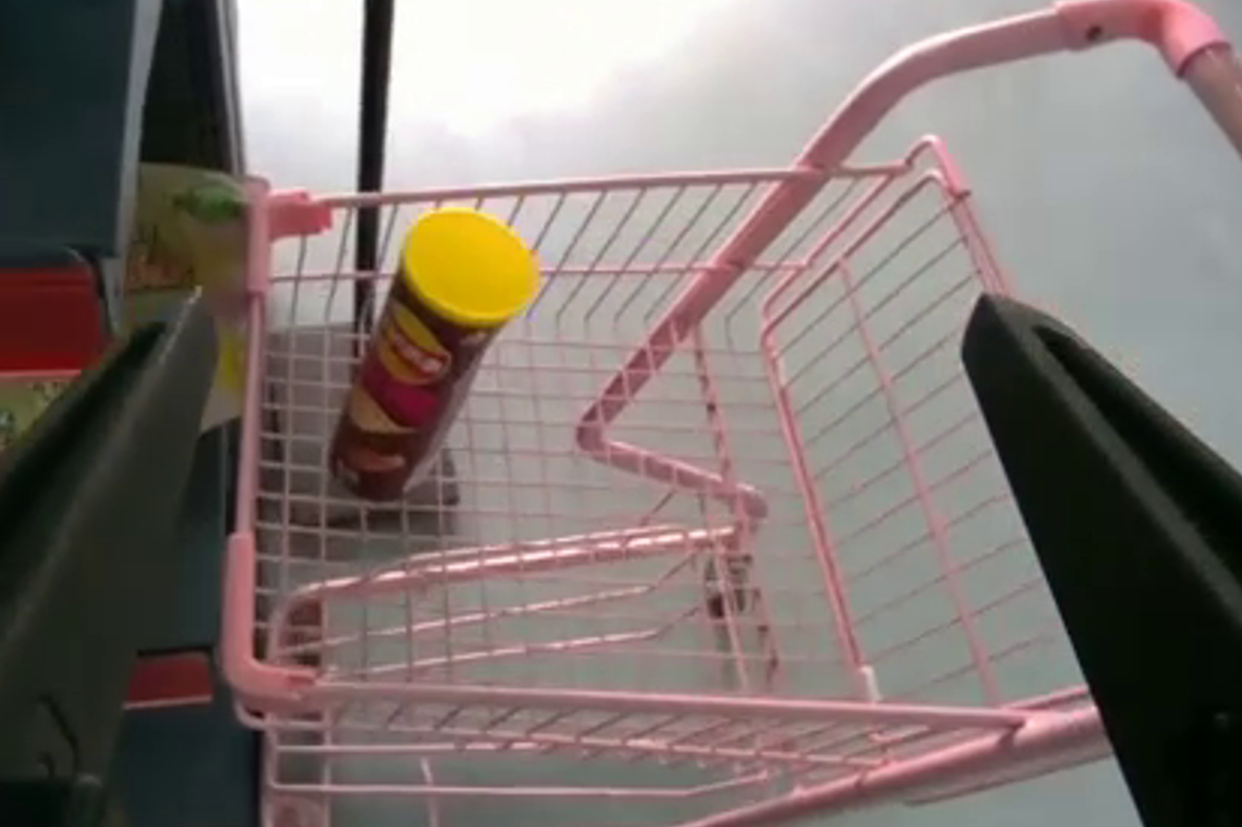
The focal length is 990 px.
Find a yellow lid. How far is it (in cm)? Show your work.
Location: (470, 269)
Edges: (421, 218), (515, 312)
Size in pixels = √((515 - 421)² + (312 - 218)²) = 133 px
Actual size ≈ 6.8 cm
Distance = focal length · actual size / size in pixels = 990 · 6.8 / 133 = 50.6 cm
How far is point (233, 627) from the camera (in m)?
0.451
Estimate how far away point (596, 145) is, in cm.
178.9
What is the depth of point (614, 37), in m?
1.956
